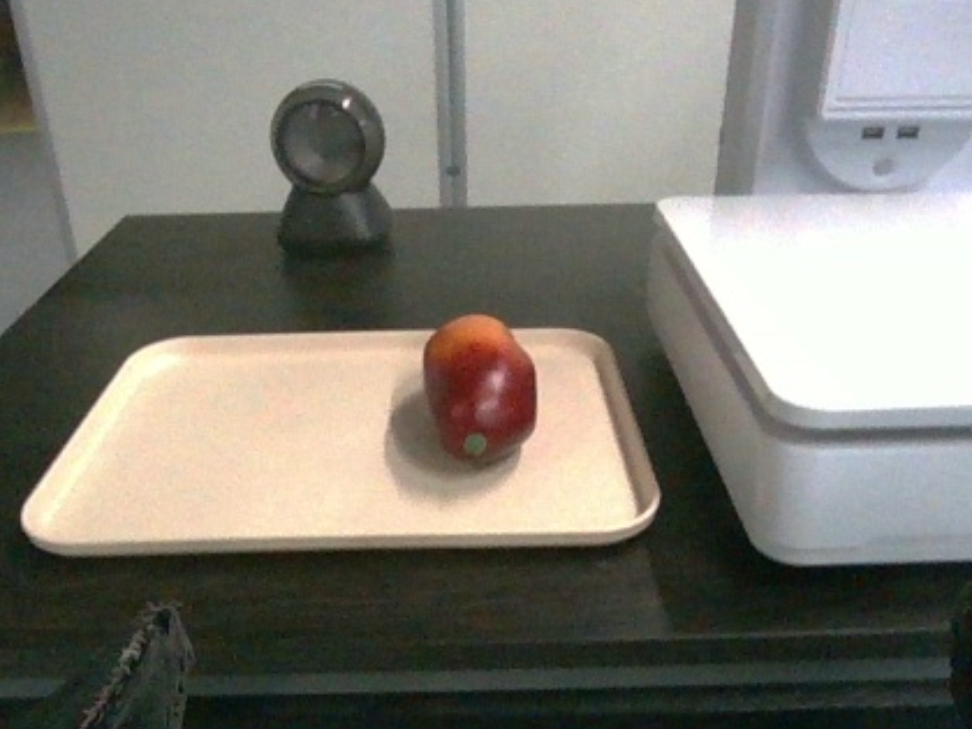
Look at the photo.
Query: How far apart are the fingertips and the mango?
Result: About 36.4 cm straight-line.
